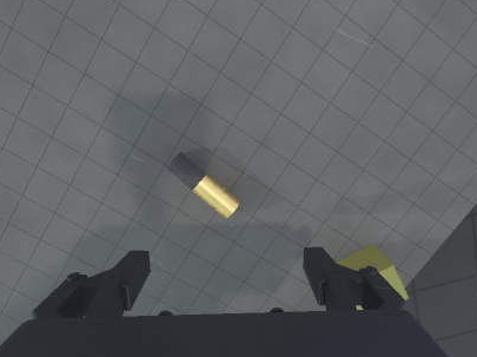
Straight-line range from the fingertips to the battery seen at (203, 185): 5.0 centimeters.
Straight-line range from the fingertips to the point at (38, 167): 13.8 centimeters.
